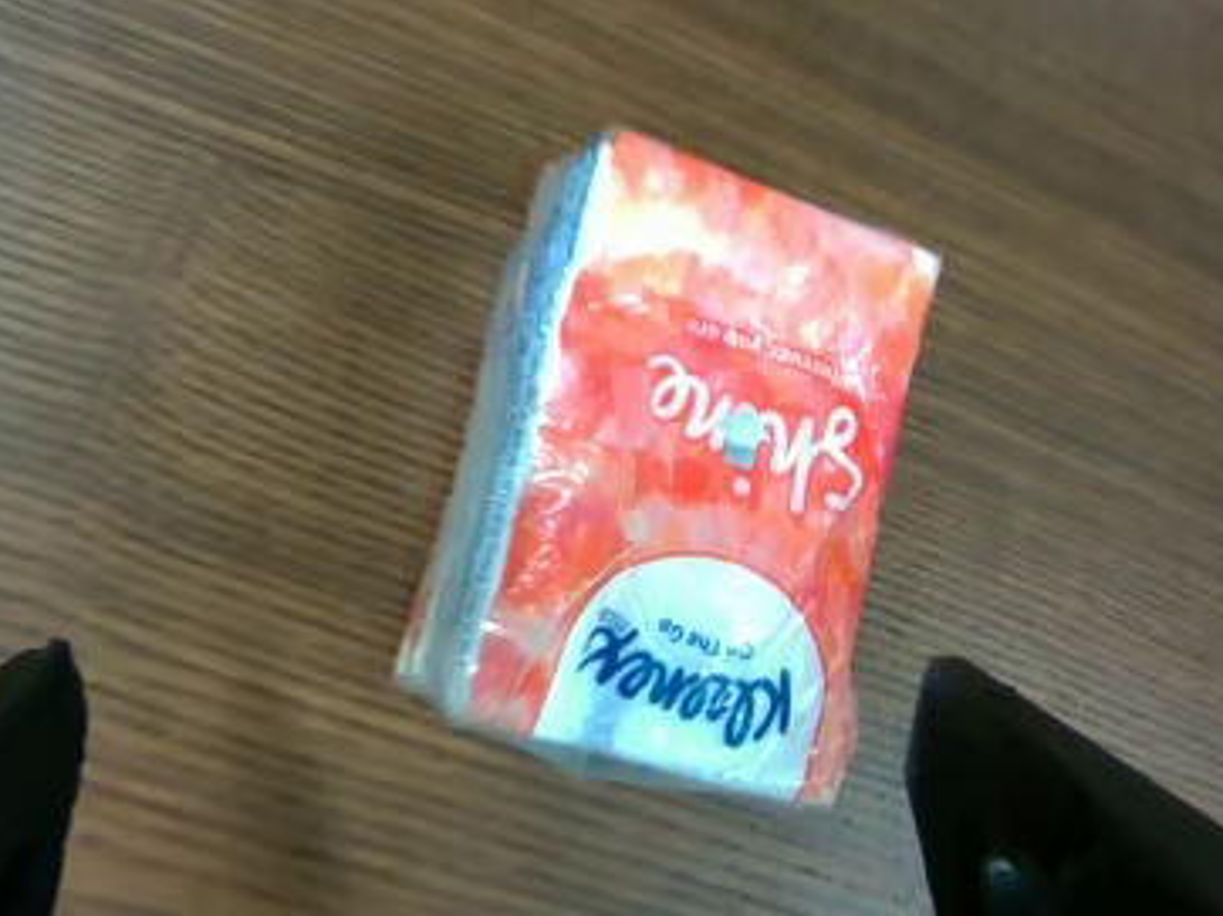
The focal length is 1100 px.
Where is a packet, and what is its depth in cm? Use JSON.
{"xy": [653, 556], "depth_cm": 12.9}
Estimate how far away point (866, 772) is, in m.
0.162
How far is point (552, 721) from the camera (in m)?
0.124
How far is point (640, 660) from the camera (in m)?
0.127
